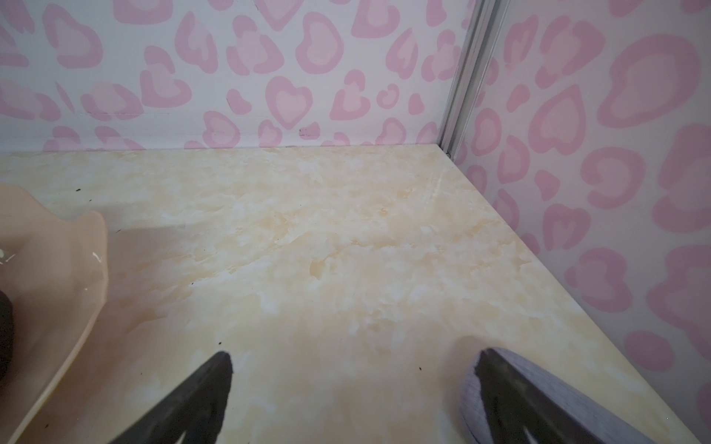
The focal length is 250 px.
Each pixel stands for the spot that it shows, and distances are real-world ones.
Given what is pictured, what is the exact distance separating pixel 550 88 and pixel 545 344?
0.284m

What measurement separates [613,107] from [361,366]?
33.7 centimetres

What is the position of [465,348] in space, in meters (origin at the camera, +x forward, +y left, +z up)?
(0.198, -0.089, -0.094)

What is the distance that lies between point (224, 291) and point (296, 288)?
0.062 metres

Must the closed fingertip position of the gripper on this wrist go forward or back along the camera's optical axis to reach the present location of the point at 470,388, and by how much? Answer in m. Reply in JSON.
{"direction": "forward", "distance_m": 0.057}

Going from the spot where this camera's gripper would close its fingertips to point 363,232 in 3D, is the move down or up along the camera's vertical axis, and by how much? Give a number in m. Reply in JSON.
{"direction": "up", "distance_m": 0.039}

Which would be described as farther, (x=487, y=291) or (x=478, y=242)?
(x=478, y=242)

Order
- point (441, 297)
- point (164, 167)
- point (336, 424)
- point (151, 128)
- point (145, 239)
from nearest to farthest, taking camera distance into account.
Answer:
point (336, 424) < point (441, 297) < point (145, 239) < point (164, 167) < point (151, 128)

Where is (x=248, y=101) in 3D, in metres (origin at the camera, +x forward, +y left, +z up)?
(0.396, 0.166, 0.180)

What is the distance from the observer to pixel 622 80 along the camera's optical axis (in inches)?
9.54

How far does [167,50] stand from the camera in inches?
13.37

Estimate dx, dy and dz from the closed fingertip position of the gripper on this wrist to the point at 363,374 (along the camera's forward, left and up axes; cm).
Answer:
(8.4, -0.8, -5.2)

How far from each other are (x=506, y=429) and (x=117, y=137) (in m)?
0.557

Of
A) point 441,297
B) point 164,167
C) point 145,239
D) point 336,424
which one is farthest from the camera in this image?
point 164,167

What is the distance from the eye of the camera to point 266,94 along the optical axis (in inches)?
15.53

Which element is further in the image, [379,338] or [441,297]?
[441,297]

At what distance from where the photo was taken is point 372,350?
19.2 centimetres

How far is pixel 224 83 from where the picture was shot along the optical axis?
37.5 centimetres

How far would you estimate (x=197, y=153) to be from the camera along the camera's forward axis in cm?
37.8

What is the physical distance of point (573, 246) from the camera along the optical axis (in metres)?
0.297

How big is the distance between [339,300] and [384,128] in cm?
34.4

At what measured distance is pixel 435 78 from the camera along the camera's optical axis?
1.403 ft

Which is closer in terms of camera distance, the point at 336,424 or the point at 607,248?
the point at 336,424

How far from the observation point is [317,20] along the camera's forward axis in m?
0.350

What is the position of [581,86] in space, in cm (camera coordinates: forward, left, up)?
(27.7, -25.4, 14.1)

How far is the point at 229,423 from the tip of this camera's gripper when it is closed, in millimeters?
117

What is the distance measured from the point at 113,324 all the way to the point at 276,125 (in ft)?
1.091
